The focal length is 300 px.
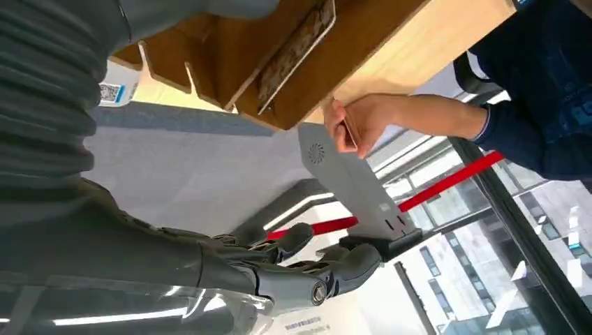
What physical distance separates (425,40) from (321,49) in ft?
1.06

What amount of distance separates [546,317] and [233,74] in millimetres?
3936

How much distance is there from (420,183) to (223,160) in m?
2.84

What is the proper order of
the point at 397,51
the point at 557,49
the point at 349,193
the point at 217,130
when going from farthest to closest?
the point at 217,130
the point at 349,193
the point at 557,49
the point at 397,51

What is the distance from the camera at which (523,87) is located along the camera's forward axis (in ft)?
2.11

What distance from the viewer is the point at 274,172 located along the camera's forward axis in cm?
280.3

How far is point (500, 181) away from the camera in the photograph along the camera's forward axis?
2.85 m

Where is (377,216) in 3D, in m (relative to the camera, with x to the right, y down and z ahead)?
(0.309, 0.178, 1.158)

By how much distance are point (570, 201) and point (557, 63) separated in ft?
10.11

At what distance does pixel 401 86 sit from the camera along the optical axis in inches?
20.41

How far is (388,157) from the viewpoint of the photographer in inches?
131.93

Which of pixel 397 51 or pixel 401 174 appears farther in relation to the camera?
pixel 401 174

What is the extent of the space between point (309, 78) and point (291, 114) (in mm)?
24

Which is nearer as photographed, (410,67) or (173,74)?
(173,74)

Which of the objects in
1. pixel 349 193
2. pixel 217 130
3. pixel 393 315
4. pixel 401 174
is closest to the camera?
pixel 349 193

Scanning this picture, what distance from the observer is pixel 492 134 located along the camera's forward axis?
0.60 meters

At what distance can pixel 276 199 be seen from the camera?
3.54 meters

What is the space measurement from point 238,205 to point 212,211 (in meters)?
0.29

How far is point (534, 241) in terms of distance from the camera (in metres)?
2.57

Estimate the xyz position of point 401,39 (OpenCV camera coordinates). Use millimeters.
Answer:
(139, -172, 396)

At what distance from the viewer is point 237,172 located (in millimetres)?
2486

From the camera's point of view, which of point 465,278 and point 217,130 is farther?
point 465,278

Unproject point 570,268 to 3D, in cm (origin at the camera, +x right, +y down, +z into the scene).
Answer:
(255.7, 92.5, 279.9)
